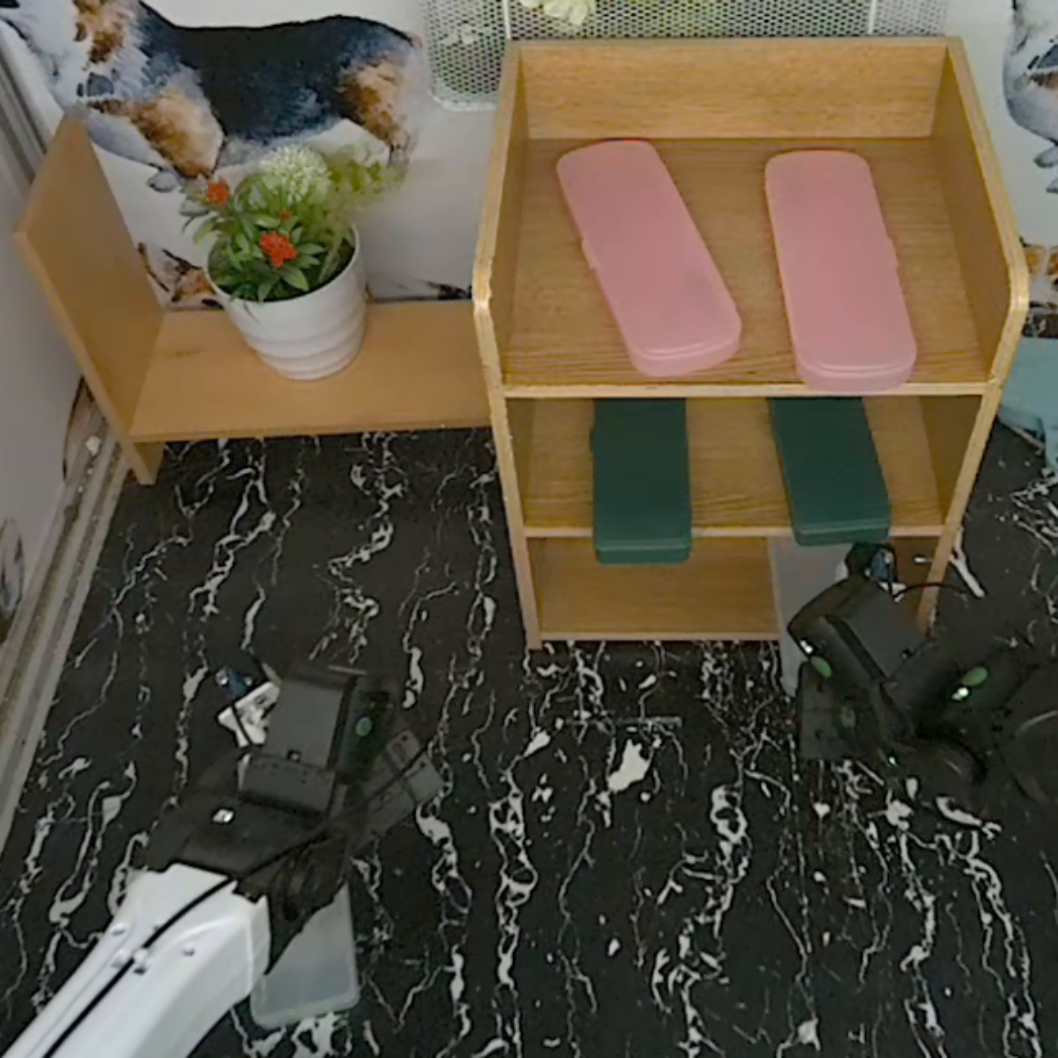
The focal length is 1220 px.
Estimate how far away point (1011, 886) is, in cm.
87.9
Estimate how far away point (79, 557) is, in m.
1.09
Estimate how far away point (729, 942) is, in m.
0.86
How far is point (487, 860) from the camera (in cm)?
89.7
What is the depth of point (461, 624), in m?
1.02
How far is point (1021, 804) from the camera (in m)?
0.66
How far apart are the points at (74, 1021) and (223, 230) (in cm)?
64.5
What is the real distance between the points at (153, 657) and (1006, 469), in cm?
76.2
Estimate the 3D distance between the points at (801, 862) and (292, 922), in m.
0.41
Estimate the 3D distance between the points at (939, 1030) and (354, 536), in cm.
61.1
